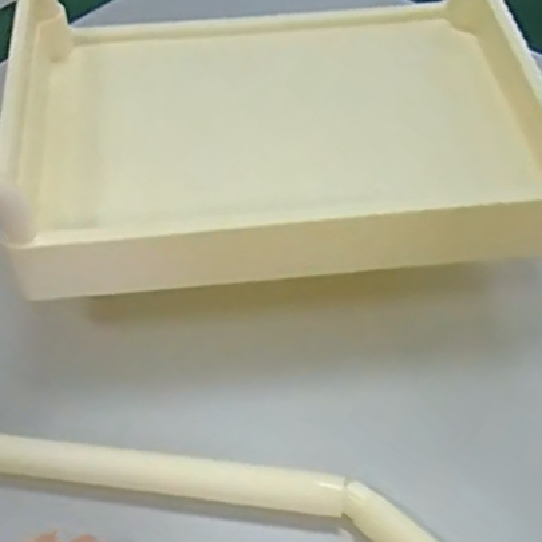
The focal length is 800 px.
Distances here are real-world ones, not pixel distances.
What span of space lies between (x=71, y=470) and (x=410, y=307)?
0.353m

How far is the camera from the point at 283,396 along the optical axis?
29.16 inches

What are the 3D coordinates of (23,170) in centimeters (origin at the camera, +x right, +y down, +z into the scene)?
(-21.0, -8.5, 67.4)

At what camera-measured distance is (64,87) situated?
2.647 feet

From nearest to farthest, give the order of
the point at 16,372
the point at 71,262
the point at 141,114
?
the point at 71,262 → the point at 16,372 → the point at 141,114

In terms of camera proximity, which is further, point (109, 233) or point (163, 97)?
point (163, 97)

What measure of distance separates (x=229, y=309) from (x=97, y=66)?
0.301m

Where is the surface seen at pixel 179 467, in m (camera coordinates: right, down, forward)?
(-0.072, 0.156, 0.624)

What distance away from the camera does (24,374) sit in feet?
2.313

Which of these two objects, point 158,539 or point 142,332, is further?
point 142,332

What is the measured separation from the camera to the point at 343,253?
660 millimetres

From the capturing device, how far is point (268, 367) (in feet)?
2.455

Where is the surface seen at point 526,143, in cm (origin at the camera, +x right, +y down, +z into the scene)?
(22.6, -11.2, 72.0)

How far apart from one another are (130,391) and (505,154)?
0.398 m

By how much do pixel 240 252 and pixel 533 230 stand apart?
0.237 m

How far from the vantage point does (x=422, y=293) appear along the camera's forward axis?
0.784 metres

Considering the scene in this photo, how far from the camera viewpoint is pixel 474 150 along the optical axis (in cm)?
73.5

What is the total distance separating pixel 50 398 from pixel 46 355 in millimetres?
39

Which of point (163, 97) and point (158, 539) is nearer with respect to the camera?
point (158, 539)

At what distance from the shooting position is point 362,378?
74.9 centimetres

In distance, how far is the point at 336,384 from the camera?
746 mm

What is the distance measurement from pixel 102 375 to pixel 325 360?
0.208m

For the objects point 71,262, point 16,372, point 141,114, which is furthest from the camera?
point 141,114
